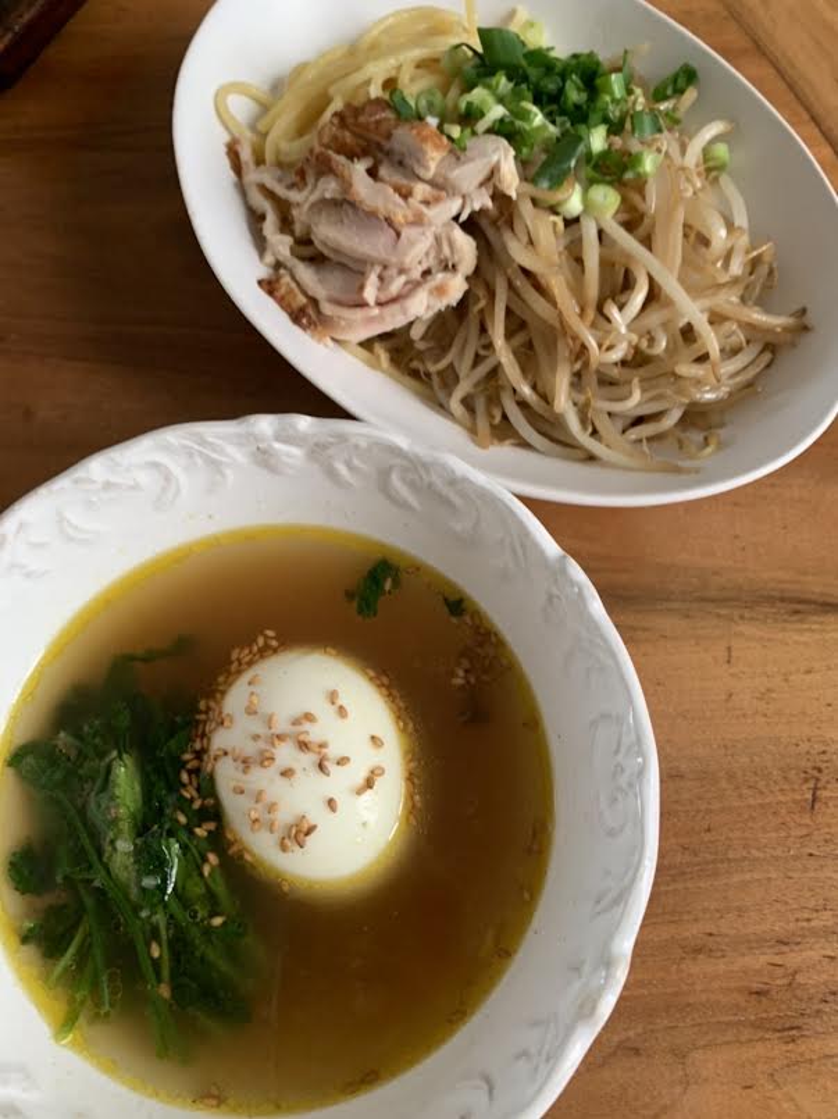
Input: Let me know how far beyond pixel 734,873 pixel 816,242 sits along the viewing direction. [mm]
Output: 76 mm
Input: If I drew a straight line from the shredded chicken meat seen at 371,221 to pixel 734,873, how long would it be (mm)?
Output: 203 mm
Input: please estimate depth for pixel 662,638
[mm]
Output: 408 mm
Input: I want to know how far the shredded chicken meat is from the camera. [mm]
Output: 427 mm
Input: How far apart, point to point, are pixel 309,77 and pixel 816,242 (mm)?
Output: 162 mm
